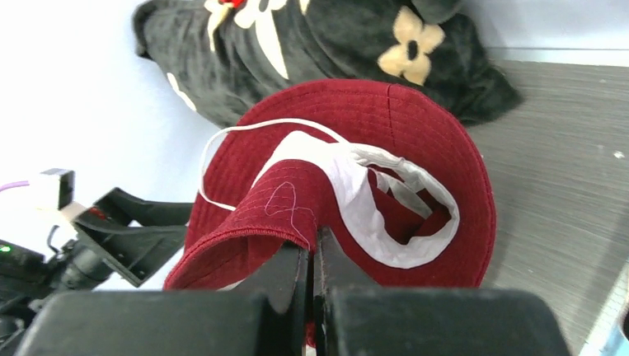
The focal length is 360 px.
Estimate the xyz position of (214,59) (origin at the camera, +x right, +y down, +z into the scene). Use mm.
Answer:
(-156, -185, 563)

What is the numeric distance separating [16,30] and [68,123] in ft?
0.576

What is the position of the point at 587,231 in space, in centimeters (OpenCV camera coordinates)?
(30.8, 6.0, 39.4)

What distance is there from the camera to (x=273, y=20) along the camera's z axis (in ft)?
1.383

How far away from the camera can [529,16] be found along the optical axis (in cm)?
45.2

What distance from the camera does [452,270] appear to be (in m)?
0.167

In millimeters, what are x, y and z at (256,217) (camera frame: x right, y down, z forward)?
(-19, 13, 117)

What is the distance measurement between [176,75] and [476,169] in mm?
643

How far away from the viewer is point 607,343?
298 mm

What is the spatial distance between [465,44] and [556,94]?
133 millimetres

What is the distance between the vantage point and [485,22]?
19.68 inches

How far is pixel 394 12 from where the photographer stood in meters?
0.392

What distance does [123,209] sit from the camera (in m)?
0.475

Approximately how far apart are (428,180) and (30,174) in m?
0.813

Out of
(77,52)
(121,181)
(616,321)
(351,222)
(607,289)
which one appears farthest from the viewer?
(121,181)

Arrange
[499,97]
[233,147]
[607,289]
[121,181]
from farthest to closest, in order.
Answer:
[121,181] > [499,97] > [607,289] > [233,147]

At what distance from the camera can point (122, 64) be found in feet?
2.494

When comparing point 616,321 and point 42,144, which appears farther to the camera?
point 42,144

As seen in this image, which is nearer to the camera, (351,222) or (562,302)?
(351,222)

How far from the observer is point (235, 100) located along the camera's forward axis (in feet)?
1.952

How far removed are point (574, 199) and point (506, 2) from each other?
0.256 metres

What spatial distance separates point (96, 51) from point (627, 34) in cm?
86.4

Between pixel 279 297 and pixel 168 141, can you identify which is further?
pixel 168 141
